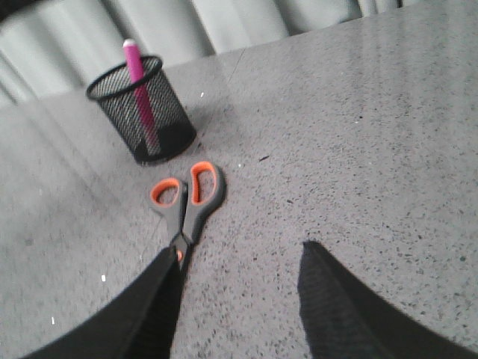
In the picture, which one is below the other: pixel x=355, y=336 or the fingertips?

Pixel x=355, y=336 appears below the fingertips in the picture.

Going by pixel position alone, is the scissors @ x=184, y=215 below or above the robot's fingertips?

In the frame, the scissors @ x=184, y=215 is above the robot's fingertips.

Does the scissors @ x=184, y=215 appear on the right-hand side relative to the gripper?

no

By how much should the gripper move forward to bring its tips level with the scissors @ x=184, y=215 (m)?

The forward offset of the scissors @ x=184, y=215 from the gripper's fingertips along the tool axis is 0.20 metres.

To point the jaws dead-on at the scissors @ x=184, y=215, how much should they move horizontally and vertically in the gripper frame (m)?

To line the gripper up with the scissors @ x=184, y=215 in its own frame, it should move 0.05 metres to the left and 0.08 metres down.

